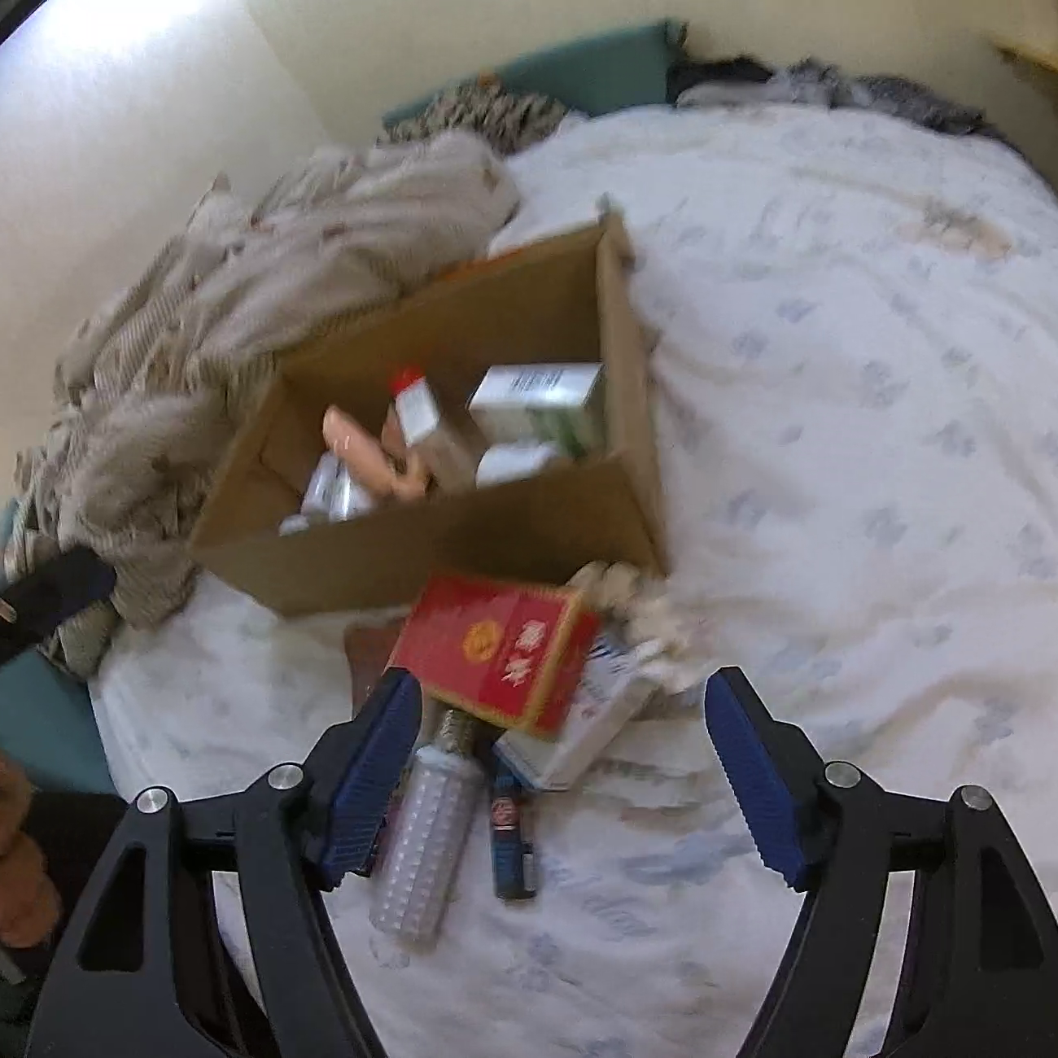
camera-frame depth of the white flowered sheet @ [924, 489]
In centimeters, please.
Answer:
Approx. 21.0 centimeters
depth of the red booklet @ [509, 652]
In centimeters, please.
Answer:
Approx. 18.5 centimeters
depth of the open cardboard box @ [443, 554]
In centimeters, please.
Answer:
Approx. 23.1 centimeters
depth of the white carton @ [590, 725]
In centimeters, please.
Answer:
Approx. 18.1 centimeters
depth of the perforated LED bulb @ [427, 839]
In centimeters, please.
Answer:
Approx. 19.0 centimeters
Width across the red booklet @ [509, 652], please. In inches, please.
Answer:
Approx. 2.1 inches
